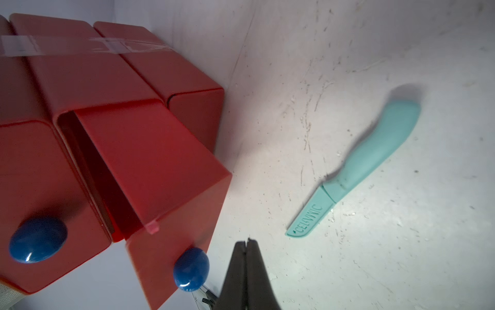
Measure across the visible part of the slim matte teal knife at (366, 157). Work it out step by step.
Real size: about 15.6 cm
Opposite edges: (300, 237), (413, 101)
Size in pixels = sqrt((413 - 300)^2 + (237 - 101)^2) = 177 px
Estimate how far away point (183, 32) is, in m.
0.23
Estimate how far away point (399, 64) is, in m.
0.10
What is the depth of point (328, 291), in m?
0.20
